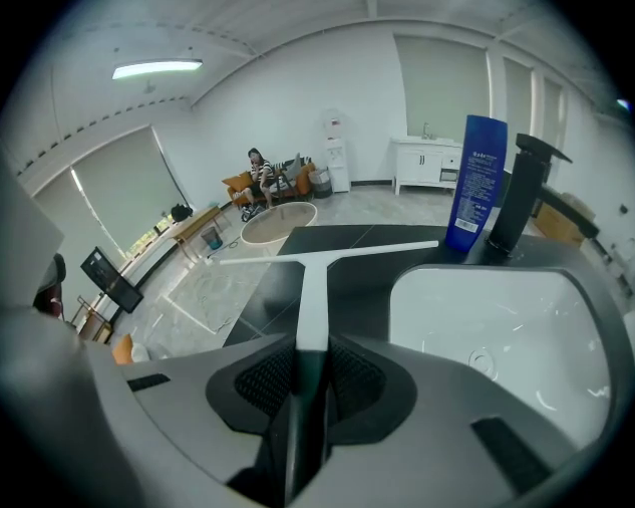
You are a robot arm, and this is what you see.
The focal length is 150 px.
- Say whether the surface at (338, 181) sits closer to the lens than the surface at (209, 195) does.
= Yep
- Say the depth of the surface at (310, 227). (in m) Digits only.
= 0.31
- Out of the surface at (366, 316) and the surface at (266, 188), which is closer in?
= surface at (366, 316)
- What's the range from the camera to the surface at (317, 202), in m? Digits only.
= 2.32
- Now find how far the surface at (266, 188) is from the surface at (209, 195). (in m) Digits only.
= 1.90
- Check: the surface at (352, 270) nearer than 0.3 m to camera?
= Yep
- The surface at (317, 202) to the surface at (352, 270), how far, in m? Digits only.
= 2.28
